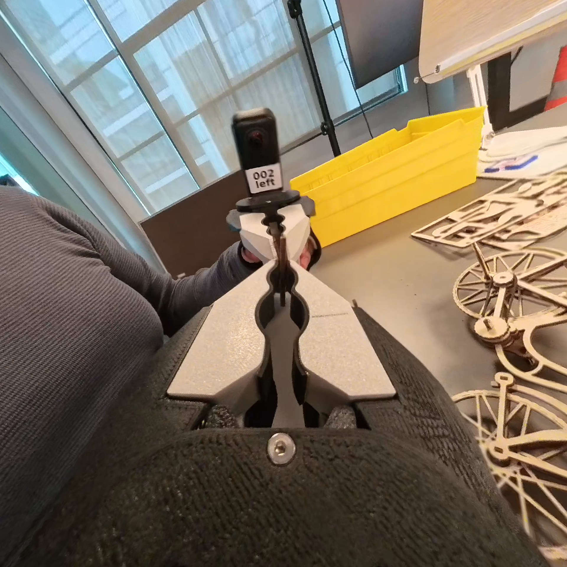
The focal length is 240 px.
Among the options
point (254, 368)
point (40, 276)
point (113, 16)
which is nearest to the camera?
point (254, 368)

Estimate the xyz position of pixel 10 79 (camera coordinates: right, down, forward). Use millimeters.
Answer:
(-2382, -1783, 2078)

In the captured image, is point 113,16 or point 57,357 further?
point 113,16

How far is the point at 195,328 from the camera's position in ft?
0.283

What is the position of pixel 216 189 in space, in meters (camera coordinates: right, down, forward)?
(-0.734, -1.020, 2.589)

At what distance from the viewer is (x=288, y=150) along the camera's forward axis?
8.220 ft

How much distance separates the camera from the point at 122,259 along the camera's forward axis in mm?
352

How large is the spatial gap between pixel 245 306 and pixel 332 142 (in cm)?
90.6

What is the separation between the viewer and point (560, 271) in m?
0.193

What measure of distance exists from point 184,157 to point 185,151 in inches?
2.46

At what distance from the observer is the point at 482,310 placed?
16.7 cm

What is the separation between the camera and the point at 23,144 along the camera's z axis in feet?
7.039

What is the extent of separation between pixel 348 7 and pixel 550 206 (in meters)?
1.277

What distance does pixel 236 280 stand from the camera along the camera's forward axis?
1.142ft

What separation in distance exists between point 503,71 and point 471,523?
5.841 feet

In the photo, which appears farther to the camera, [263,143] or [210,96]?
[210,96]

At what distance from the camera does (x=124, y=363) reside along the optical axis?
25.0 centimetres
